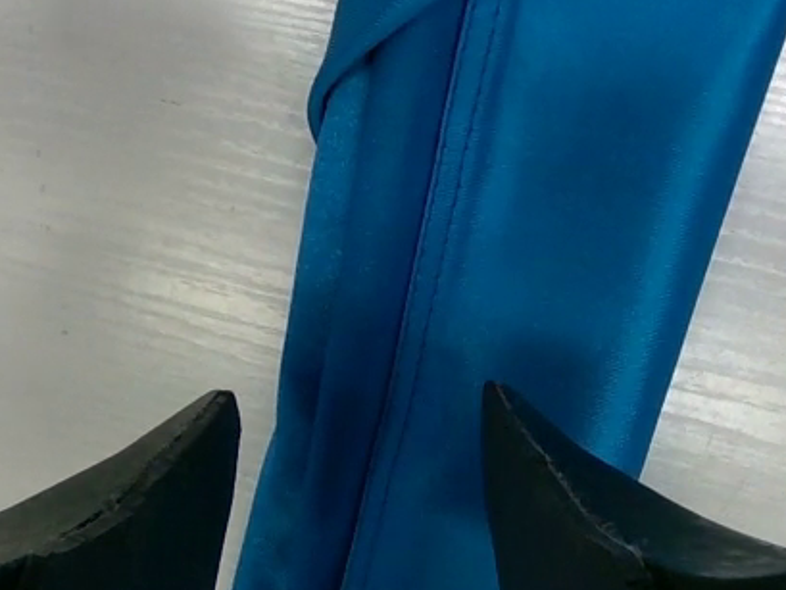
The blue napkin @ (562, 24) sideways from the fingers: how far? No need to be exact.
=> 4 centimeters to the right
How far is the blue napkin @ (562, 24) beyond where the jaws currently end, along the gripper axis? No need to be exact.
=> approximately 5 centimeters
